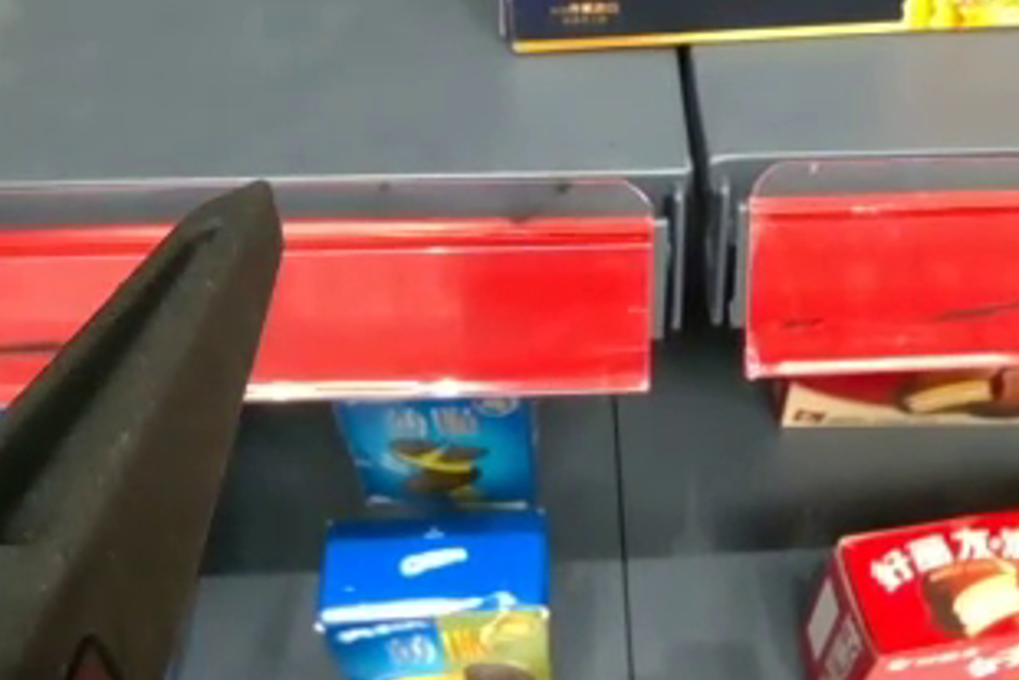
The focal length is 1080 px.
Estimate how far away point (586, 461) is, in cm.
60.1
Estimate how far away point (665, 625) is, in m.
0.557
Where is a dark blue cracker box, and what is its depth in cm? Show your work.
Position in the image: (435, 583)
Opposite edges: (320, 620), (546, 607)
Size in the image = √((546 − 320)² + (620 − 607)²) = 226 px
True size ≈ 9.4 cm
Distance from the camera = focal length × true size / size in the image = 1080 × 9.4 / 226 = 44.9 cm
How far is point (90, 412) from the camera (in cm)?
8.9
